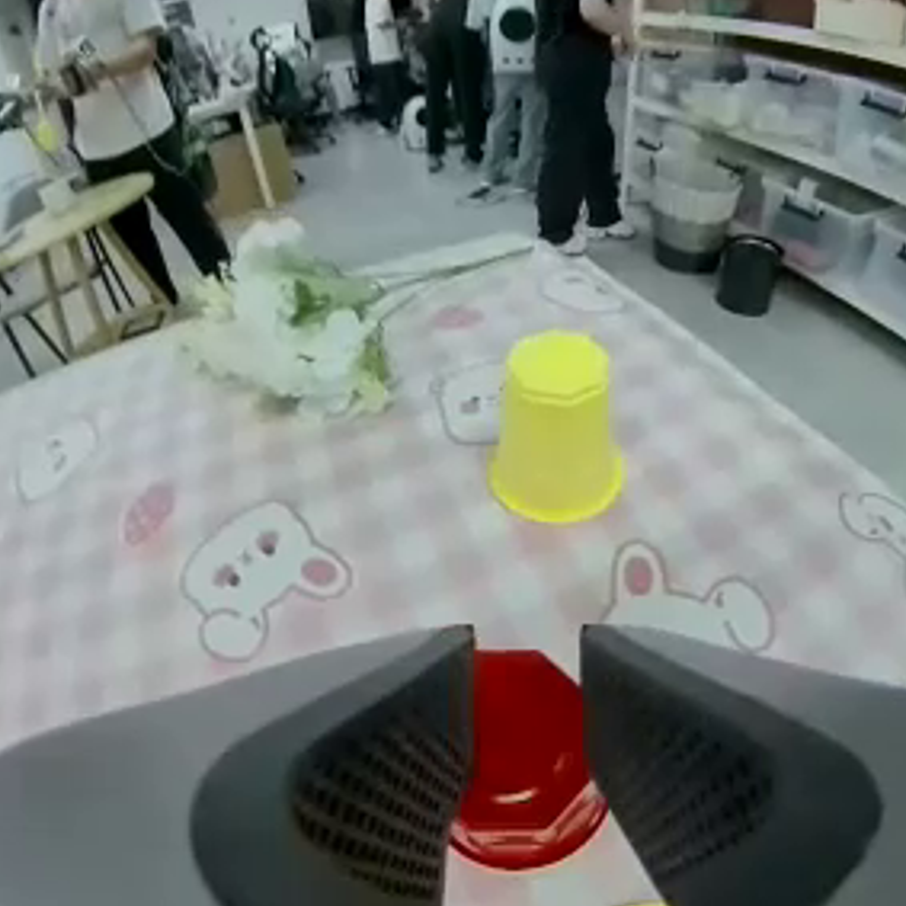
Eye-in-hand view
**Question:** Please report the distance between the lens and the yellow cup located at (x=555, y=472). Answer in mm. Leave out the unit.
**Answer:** 225

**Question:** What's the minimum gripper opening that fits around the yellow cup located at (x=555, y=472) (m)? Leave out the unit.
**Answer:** 0.050

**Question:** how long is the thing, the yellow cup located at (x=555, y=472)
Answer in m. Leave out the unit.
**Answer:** 0.094

